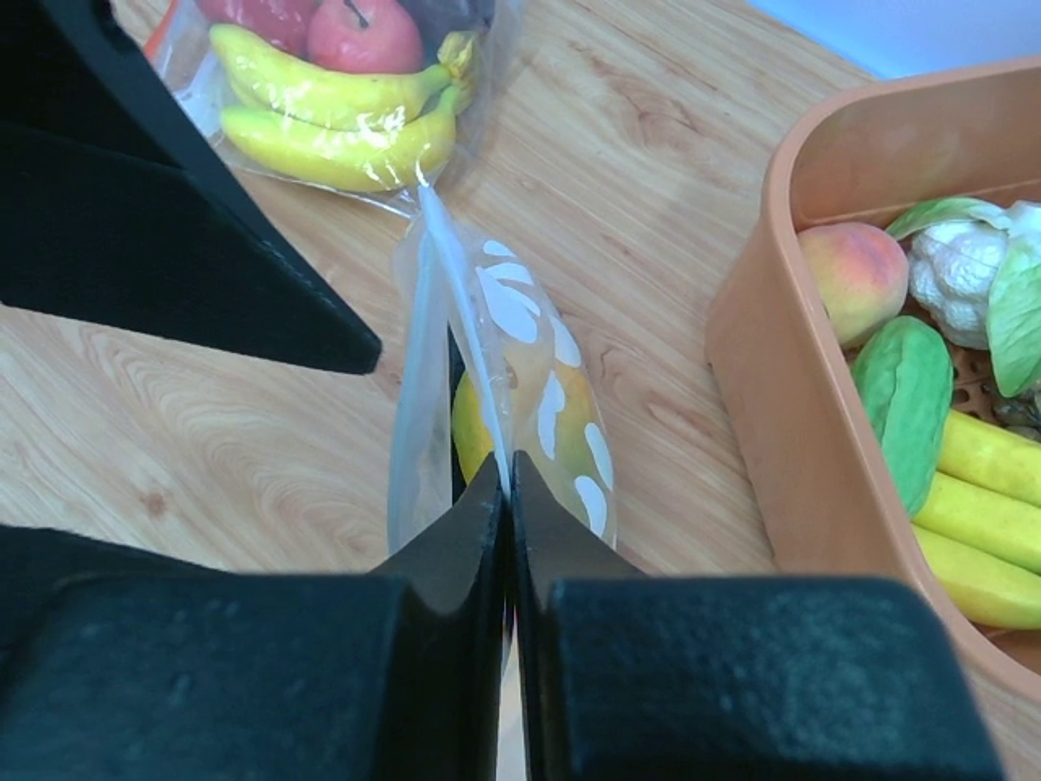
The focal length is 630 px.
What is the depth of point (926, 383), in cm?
31.2
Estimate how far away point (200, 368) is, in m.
0.41
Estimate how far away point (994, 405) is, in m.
0.39
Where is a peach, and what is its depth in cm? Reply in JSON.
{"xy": [858, 264], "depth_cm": 34.7}
